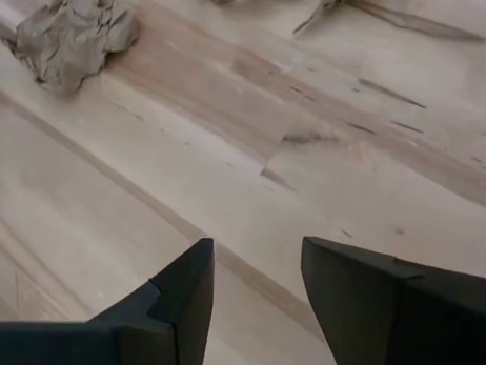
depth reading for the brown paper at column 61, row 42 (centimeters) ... 21.5
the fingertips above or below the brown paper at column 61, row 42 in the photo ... below
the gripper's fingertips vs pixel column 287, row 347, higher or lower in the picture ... higher
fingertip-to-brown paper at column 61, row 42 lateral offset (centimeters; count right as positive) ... -11.5
